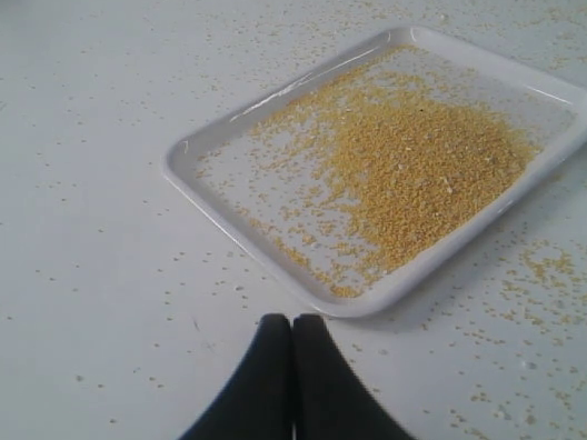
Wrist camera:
Query: Who is nearer to the camera, the point at (x=339, y=378) or the point at (x=317, y=163)? Answer in a sentence.
Result: The closer one is the point at (x=339, y=378).
Query: How far does the point at (x=470, y=19) lie from the point of view of this shot? Tell me briefly.
Result: 49.7 cm, roughly.
Query: Work out whether the point at (x=101, y=200) or the point at (x=260, y=273) is the more distant one. Answer in a sentence.
Result: It's the point at (x=101, y=200).
